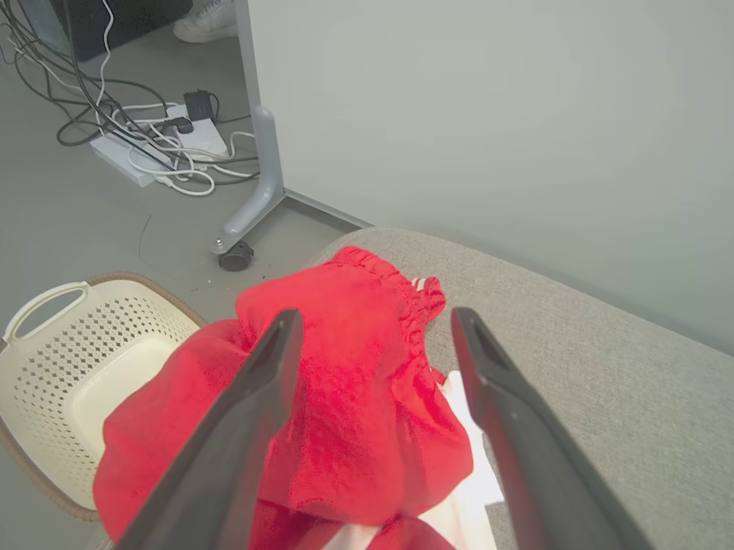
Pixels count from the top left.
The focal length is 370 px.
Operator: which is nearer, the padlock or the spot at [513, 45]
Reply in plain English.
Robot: I can't tell, because I don't see any padlock.
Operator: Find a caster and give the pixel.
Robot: [237, 253]
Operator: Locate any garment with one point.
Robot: [356, 397]
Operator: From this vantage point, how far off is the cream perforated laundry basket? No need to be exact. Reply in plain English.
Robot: About 52 centimeters.
